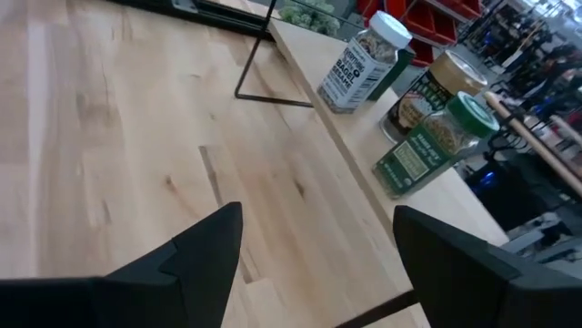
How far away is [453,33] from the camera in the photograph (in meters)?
3.261

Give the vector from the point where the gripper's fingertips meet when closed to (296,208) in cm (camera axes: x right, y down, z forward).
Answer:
(-0.3, 4.2, 31.9)

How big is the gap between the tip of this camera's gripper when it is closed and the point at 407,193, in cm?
21.4

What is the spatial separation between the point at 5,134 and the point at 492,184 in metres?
2.612

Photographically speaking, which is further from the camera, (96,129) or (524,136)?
(524,136)

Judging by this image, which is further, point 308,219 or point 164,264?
point 308,219

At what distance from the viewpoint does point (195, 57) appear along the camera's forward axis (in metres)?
0.534

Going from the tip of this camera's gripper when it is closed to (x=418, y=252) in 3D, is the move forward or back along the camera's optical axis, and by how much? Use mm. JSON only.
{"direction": "back", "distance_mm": 20}

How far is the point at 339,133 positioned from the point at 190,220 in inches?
7.71

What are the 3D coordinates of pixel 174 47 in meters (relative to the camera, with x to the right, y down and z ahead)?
(-0.209, -0.210, 0.521)

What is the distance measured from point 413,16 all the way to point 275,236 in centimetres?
326.4

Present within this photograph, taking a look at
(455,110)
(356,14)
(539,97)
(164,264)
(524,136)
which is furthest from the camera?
(356,14)

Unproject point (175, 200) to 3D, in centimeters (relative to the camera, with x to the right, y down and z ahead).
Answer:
(-13.6, 4.0, 34.4)

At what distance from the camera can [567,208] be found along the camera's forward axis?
186.3cm

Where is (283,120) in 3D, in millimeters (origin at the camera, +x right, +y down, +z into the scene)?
(-16, -84, 544)

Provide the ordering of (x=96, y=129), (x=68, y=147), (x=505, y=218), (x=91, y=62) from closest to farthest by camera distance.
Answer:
1. (x=68, y=147)
2. (x=96, y=129)
3. (x=91, y=62)
4. (x=505, y=218)

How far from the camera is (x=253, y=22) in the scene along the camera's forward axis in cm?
70.3

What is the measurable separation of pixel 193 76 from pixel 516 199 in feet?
7.778

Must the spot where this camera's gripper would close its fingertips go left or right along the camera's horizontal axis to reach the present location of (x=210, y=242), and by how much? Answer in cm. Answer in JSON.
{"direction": "left", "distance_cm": 3.1}

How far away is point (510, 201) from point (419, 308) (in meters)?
2.160

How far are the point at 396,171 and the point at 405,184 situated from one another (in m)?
0.014

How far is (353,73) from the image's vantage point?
315 mm

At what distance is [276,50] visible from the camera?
0.703 m

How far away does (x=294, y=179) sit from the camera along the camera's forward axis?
0.462 meters

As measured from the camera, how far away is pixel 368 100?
1.365 feet

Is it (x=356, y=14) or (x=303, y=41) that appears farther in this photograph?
(x=356, y=14)

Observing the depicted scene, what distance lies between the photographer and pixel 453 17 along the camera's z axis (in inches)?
121.66
